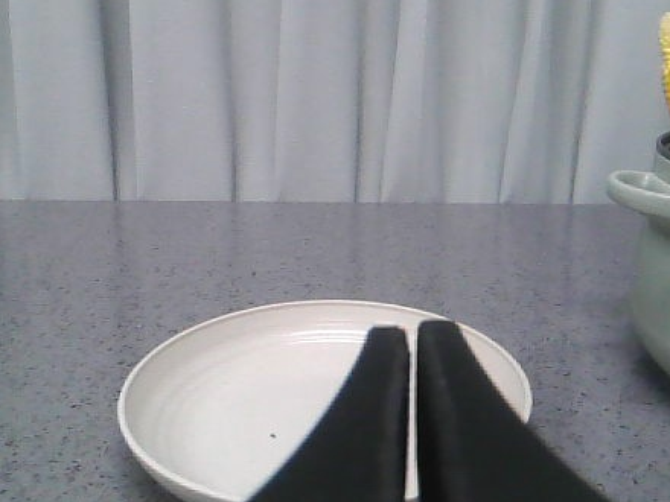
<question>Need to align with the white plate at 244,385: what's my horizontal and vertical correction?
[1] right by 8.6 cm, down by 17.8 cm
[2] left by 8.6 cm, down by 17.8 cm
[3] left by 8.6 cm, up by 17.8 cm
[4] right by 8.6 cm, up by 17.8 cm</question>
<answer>[2] left by 8.6 cm, down by 17.8 cm</answer>
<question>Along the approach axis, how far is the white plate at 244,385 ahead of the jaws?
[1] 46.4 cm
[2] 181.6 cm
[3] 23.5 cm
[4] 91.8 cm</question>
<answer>[3] 23.5 cm</answer>
